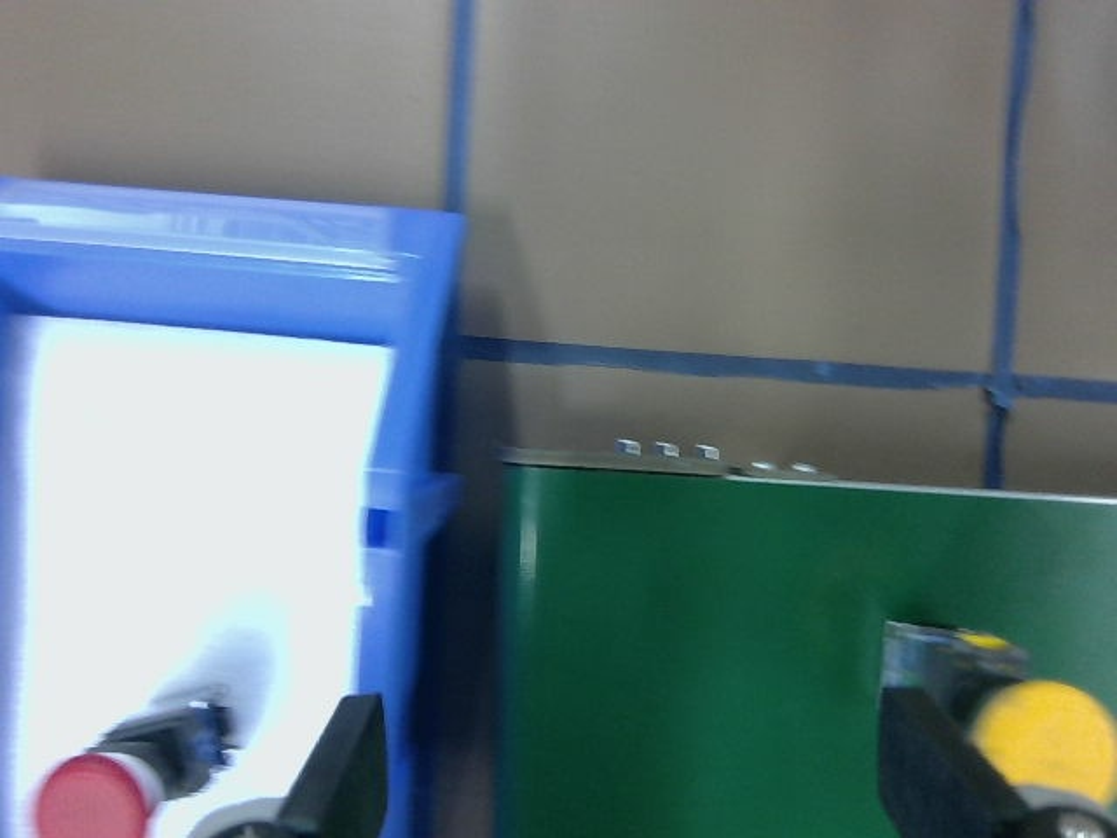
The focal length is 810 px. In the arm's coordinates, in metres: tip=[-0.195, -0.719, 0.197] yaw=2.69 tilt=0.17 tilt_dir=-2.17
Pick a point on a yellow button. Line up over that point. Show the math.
Yellow button: at (1044, 732)
Going straight down, the gripper lands at: (593, 603)
Offset right in the picture ≈ 0.124 m
Offset up in the picture ≈ -0.030 m
Picture right, in the arm's axes = (cos(yaw), sin(yaw)) = (cos(2.69), sin(2.69)) = (-0.900, 0.436)
Picture up, in the arm's axes = (-sin(yaw), cos(yaw)) = (-0.436, -0.900)
Move = offset right × picture right + offset up × picture up = 0.124 × (-0.900, 0.436) + (-0.030) × (-0.436, -0.900) = (-0.099, 0.081) m
Goal = tip + move = (-0.195, -0.719) + (-0.099, 0.081) = (-0.294, -0.638) m
Length of the move = √((-0.099)² + 0.081²) = 0.128 m
Lined up before the move (within 0.02 m)? 0.128 ≥ 0.02, so no
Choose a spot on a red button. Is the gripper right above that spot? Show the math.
Red button: at (91, 798)
Going straight down, the gripper lands at: (593, 603)
Offset right in the picture ≈ -0.160 m
Offset up in the picture ≈ -0.053 m
Picture right, in the arm's axes = (cos(yaw), sin(yaw)) = (cos(2.69), sin(2.69)) = (-0.900, 0.436)
Picture up, in the arm's axes = (-sin(yaw), cos(yaw)) = (-0.436, -0.900)
Move = offset right × picture right + offset up × picture up = -0.160 × (-0.900, 0.436) + (-0.053) × (-0.436, -0.900) = (0.167, -0.022) m
Goal = tip + move = (-0.195, -0.719) + (0.167, -0.022) = (-0.028, -0.741) m
Length of the move = √(0.167² + (-0.022)²) = 0.168 m
Lined up (within 0.02 m)? 0.168 ≥ 0.02, so no
